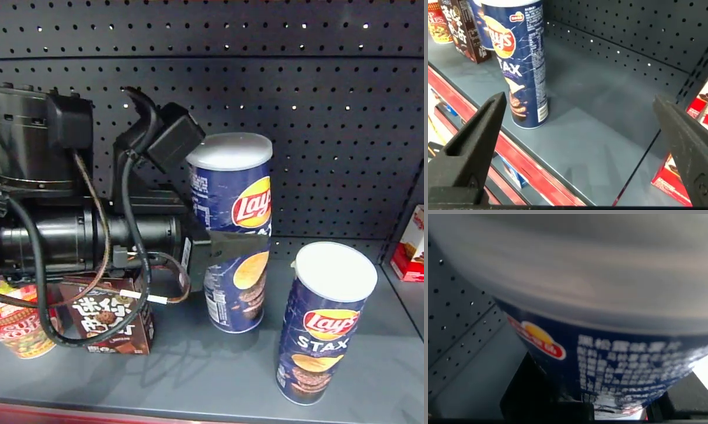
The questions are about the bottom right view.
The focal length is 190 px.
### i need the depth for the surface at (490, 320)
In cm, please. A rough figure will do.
34 centimetres.

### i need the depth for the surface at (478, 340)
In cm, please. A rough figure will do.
34 centimetres.

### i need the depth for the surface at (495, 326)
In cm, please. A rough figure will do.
36 centimetres.

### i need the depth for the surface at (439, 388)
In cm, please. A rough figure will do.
30 centimetres.

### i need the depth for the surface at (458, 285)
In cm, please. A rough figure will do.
26 centimetres.

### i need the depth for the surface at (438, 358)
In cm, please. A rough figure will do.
29 centimetres.

